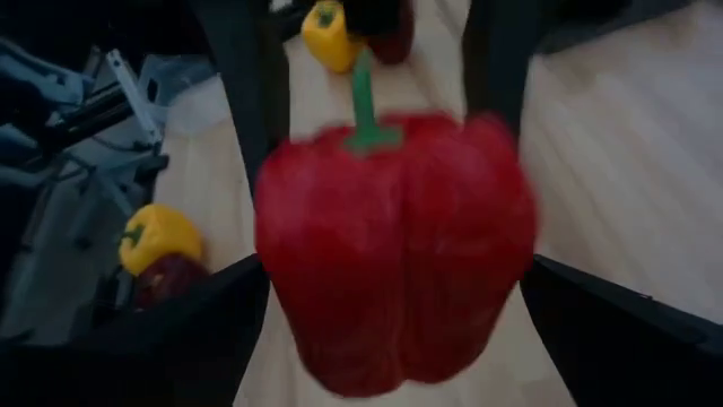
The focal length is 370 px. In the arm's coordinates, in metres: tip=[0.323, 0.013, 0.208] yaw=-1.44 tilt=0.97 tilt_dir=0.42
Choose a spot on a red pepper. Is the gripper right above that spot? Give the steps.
Red pepper: at (395, 205)
Spot straight below the gripper: (399, 268)
Offset right in the image ≈ 0.010 m
Offset up in the image ≈ 0.001 m
Image right, in the arm's axes = (cos(yaw), sin(yaw)) = (cos(-1.44), sin(-1.44)) = (0.130, -0.991)
Image up, in the arm's axes = (-sin(yaw), cos(yaw)) = (0.991, 0.130)
Move = offset right × image right + offset up × image up = 0.010 × (0.130, -0.991) + 0.001 × (0.991, 0.130) = (0.002, -0.010) m
Goal = tip + move = (0.323, 0.013) + (0.002, -0.010) = (0.325, 0.003) m
Length of the move = √(0.002² + (-0.010)²) = 0.010 m
Lined up (within 0.02 m)? 0.010 < 0.02, so yes
